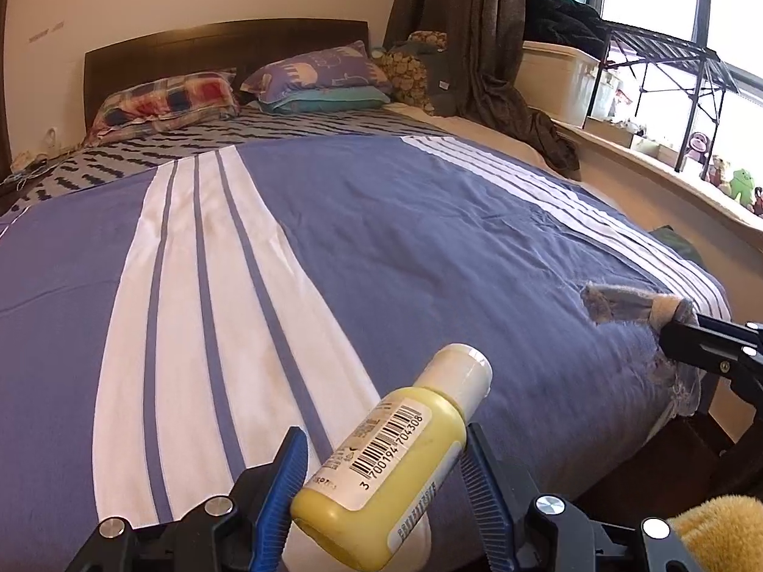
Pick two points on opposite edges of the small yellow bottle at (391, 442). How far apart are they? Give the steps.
Actual size ≈ 2.8 cm
Edges: (364, 419), (441, 485)
Apparent size = √((441 − 364)² + (485 − 419)²) = 101 px
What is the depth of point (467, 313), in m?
0.314
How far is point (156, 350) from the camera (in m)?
0.259
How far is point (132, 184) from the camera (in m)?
0.608
